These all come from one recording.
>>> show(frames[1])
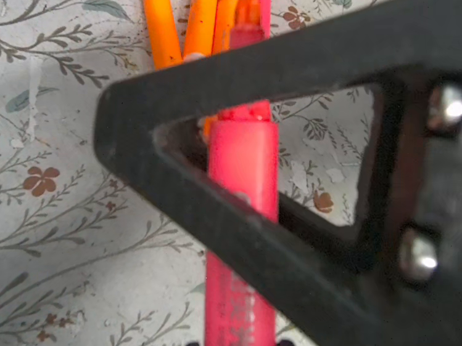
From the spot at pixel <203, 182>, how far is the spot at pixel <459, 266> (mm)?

Just about 43 millimetres.

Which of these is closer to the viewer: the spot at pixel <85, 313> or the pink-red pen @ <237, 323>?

The pink-red pen @ <237, 323> is nearer.

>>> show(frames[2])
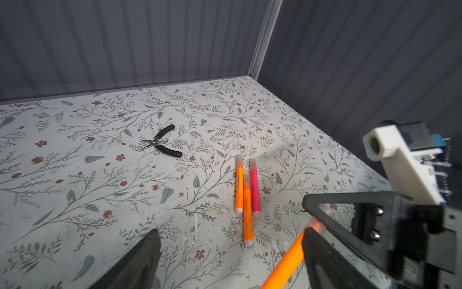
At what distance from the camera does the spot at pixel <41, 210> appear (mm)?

The camera is 243 millimetres from the spot at pixel <41, 210>.

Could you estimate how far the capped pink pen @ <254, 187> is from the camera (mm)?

Its depth is about 345 millimetres.

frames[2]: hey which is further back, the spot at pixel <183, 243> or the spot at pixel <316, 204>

I'd go with the spot at pixel <183, 243>.

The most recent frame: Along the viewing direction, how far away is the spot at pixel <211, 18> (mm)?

557 millimetres.

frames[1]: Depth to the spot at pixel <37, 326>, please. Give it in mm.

About 175 millimetres.

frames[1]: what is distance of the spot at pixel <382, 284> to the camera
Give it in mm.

Maybe 72 millimetres.

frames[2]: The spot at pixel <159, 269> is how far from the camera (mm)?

Around 230 millimetres.

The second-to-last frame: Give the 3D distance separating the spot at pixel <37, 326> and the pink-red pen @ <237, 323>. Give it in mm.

I'd say 123 millimetres.

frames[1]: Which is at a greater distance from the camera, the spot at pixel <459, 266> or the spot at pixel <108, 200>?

the spot at pixel <108, 200>

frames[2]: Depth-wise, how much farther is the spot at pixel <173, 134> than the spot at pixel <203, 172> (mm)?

55 millimetres, approximately.

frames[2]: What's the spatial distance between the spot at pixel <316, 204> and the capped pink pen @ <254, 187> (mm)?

Close to 175 millimetres.

